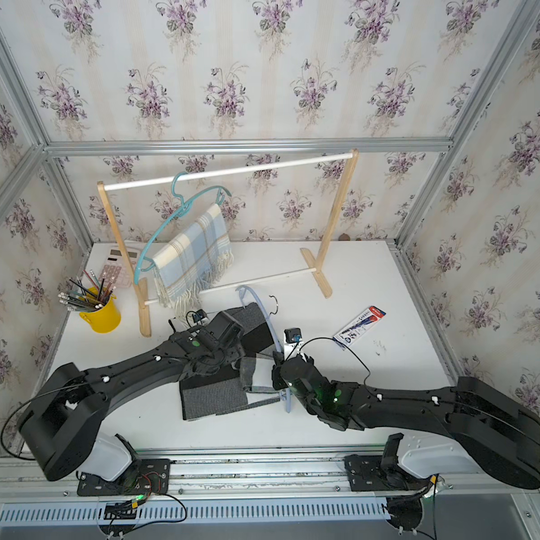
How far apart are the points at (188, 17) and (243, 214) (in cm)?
58.5
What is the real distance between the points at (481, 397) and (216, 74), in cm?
88.2
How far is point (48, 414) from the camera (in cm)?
45.5
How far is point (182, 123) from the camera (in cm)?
94.3
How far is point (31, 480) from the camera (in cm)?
75.8
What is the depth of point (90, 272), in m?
1.151
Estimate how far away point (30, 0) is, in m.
0.723
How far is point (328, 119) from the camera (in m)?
0.939
